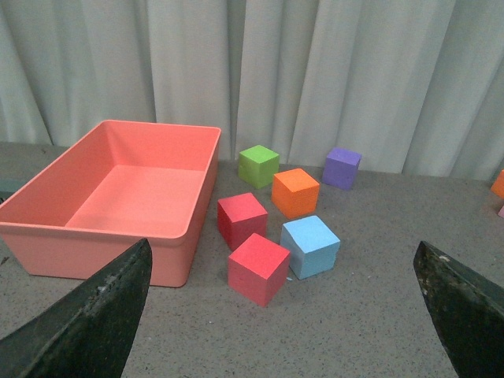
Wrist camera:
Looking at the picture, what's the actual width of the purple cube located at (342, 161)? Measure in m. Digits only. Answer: 0.065
